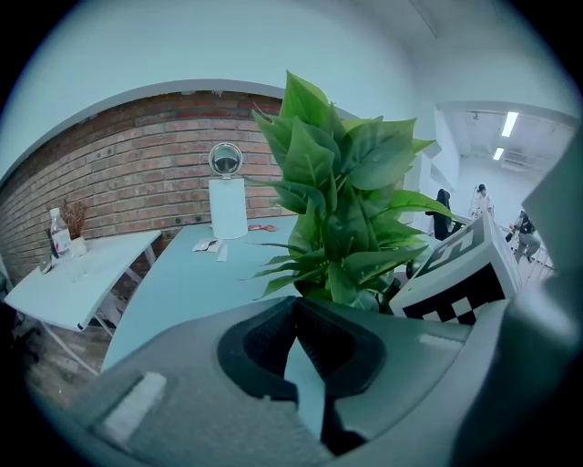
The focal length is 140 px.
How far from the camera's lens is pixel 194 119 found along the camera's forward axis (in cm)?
44.8

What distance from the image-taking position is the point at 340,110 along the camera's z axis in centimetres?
61.8

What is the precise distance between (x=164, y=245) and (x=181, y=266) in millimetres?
467

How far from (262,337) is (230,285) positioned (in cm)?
23.0

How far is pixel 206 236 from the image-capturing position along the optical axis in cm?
47.7

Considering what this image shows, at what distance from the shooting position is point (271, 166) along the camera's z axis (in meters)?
0.687

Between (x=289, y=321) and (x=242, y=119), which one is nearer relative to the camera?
(x=289, y=321)

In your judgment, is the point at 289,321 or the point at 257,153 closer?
the point at 289,321

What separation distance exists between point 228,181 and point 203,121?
407mm

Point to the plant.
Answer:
(339,196)

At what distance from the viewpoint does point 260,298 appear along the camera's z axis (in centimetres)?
23.3

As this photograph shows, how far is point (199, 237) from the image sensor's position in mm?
470

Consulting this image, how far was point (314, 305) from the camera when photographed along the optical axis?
9.0 cm

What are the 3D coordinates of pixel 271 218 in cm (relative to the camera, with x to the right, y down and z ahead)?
(-11.4, -7.4, 74.3)

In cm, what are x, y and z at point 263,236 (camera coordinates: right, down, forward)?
(-10.9, 1.8, 50.6)

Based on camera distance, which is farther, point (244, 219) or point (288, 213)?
point (288, 213)

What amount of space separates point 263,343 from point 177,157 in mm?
778

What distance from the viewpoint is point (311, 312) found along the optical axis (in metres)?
0.084
